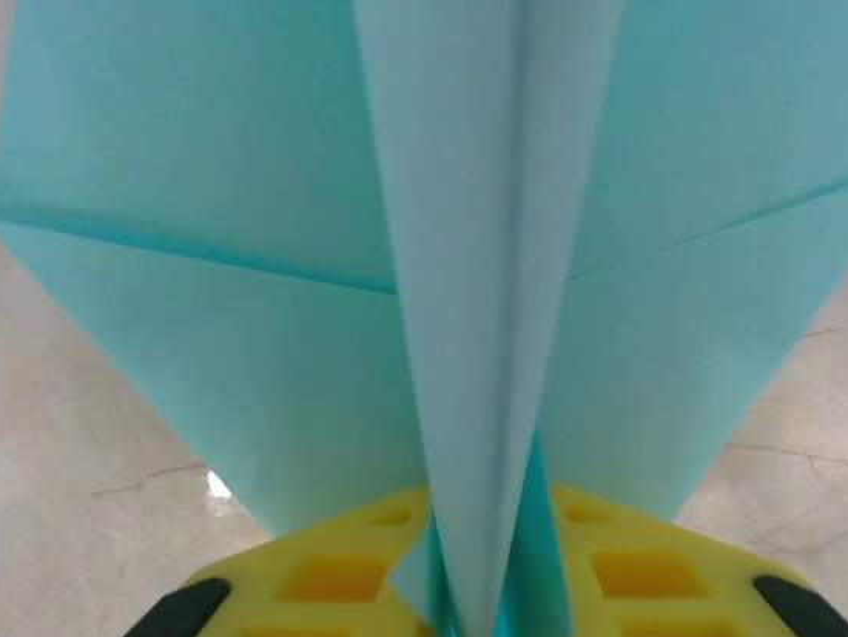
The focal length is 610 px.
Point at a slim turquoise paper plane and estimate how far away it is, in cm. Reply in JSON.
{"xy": [401, 193], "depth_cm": 7.3}
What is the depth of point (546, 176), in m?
0.072
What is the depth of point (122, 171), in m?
0.071
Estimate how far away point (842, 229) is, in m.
0.081
